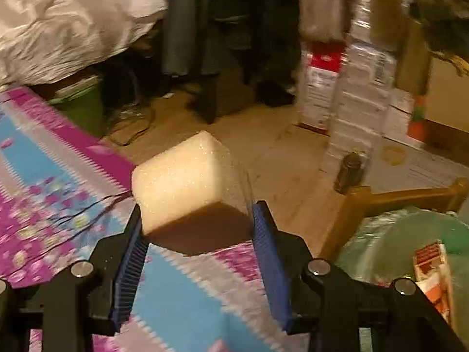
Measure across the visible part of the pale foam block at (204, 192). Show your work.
Actual size: about 4.4 cm
Edge pixels: (140, 210), (248, 180)
Size in the image = sqrt((248 - 140)^2 + (210 - 180)^2) = 112 px
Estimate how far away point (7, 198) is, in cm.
43.7
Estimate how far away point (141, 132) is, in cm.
146.5
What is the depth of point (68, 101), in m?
1.183
